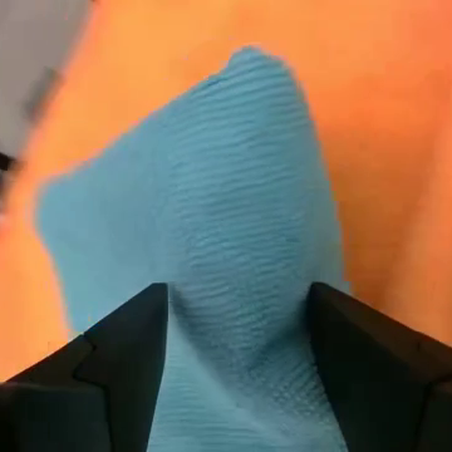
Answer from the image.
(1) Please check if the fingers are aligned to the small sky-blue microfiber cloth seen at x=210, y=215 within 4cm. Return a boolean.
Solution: True
